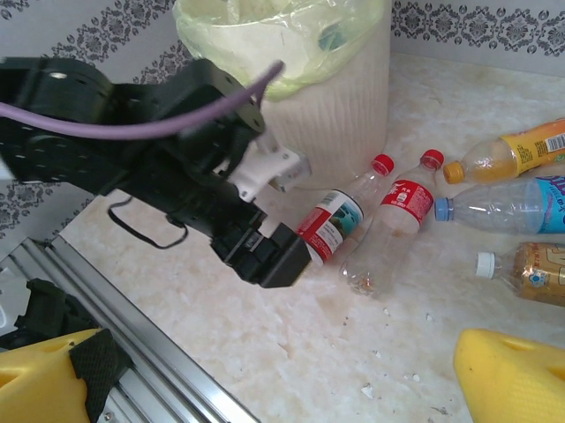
Along the gripper's forward direction, how far do the fingertips have left to the cap seen at (485, 259)? Tell me briefly.
Answer: Something like 269 mm.
Checking alignment with the cap seen at (485, 259): does the arm go left or right? Tell me briefly.
Answer: The answer is right.
How far would the fingers have to move in a straight line to touch the blue-labelled bottle seen at (521, 206)? Tell me briefly.
Answer: 430 mm, roughly.
